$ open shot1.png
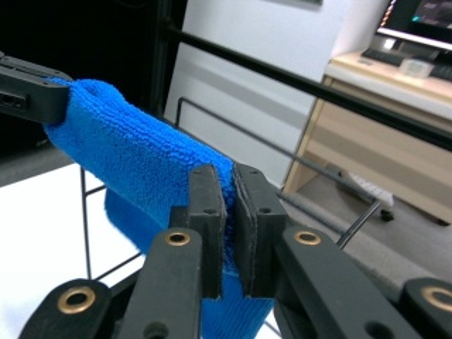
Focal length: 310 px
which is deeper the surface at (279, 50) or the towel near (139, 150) the surface at (279, 50)
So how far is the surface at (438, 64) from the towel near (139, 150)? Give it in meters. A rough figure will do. 1.7 m
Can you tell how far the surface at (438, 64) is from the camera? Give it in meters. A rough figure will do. 1.4 m
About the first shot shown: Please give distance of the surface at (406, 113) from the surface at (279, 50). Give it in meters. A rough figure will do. 0.5 m
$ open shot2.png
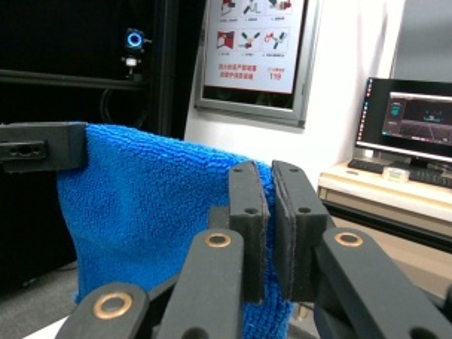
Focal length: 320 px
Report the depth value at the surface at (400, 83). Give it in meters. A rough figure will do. 1.5 m
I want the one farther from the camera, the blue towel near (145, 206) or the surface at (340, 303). the blue towel near (145, 206)
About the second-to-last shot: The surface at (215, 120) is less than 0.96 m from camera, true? no
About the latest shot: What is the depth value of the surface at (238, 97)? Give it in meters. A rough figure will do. 1.5 m
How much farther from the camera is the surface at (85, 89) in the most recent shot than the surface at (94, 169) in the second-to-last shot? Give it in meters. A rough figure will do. 1.2 m
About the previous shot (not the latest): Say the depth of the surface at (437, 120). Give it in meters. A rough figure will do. 1.1 m
